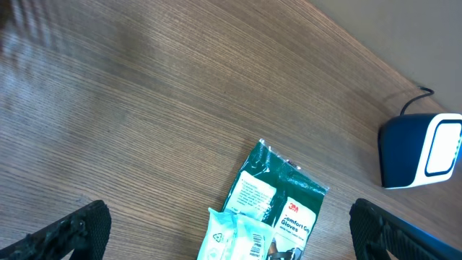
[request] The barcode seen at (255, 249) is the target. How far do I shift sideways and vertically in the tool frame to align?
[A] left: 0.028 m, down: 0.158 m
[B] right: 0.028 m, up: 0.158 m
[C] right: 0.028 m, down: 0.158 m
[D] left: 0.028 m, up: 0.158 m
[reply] [C]
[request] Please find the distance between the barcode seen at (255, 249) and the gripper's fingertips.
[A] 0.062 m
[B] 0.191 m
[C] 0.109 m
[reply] [B]
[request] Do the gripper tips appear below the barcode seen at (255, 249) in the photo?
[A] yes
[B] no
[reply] [B]
